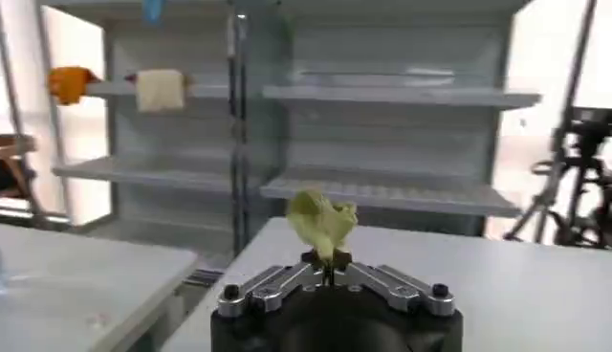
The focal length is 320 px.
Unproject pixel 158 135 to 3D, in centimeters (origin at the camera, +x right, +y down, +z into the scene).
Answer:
(-76.6, -22.9, 161.8)

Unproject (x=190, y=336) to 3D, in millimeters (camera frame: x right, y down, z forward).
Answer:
(-135, 182, 365)

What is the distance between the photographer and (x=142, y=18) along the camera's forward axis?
1.483 metres

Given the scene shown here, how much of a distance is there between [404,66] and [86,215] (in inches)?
85.14

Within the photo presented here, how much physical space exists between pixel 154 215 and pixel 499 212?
160.4 centimetres

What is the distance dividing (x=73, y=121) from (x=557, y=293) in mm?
2518

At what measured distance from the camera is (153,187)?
165.8cm

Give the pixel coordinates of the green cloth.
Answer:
(323, 219)

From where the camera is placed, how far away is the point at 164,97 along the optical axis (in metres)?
1.184

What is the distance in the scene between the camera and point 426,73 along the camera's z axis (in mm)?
1351

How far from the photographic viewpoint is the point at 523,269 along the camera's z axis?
0.536 meters

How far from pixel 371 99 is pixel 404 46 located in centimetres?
47.3

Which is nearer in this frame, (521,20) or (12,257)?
(12,257)

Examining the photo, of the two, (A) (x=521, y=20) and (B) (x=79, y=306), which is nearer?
(B) (x=79, y=306)

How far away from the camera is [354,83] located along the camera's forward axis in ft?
4.628

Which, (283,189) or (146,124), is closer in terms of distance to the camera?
(283,189)

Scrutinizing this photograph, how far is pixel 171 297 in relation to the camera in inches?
18.30

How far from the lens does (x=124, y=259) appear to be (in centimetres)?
51.8
